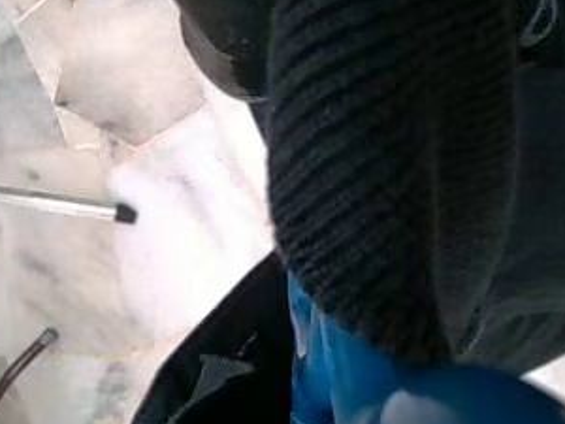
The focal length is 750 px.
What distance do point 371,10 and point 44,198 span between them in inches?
43.58

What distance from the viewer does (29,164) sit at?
4.184 feet

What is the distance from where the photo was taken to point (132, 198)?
1146 millimetres

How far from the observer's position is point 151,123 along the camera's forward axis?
1.101 meters

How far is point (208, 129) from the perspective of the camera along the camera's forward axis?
1043 mm

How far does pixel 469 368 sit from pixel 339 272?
1.4cm

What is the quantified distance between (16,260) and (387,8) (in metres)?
1.370

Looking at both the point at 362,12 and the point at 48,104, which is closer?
the point at 362,12

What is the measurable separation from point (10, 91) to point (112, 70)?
0.836ft

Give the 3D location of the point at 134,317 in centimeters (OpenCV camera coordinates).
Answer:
(-23.3, 16.5, 119.0)

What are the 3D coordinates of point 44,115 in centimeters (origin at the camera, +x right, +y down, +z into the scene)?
(-39.5, -16.0, 123.3)

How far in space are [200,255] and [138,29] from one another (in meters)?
0.343

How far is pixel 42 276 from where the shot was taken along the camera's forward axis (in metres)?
1.301

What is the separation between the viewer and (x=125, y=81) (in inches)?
44.00

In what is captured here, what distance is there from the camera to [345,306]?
7.0cm

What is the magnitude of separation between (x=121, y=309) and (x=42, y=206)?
0.704 ft

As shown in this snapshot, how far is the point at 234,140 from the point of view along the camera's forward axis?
3.349 feet

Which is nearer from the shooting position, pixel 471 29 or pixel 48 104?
pixel 471 29

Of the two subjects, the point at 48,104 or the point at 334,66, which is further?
the point at 48,104

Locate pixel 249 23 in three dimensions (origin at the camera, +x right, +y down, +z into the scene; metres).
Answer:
(-0.003, -0.018, 0.069)

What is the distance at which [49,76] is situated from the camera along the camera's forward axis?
121.2 cm
